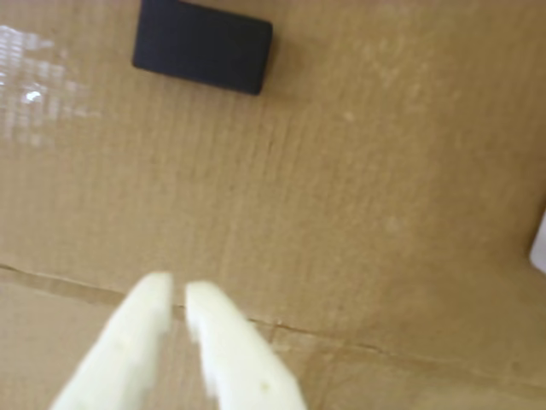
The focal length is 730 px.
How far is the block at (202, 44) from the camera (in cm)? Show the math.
Real span ≈ 3.5 cm
Edges: (136, 29), (267, 59)
Span in pixels = √((267 − 136)² + (59 − 29)²) = 134 px
Distance from the camera = focal length × real span ÷ span in pixels = 730 × 3.5 ÷ 134 = 19.1 cm
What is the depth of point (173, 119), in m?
0.211
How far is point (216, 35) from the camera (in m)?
0.192
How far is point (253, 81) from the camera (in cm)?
19.4
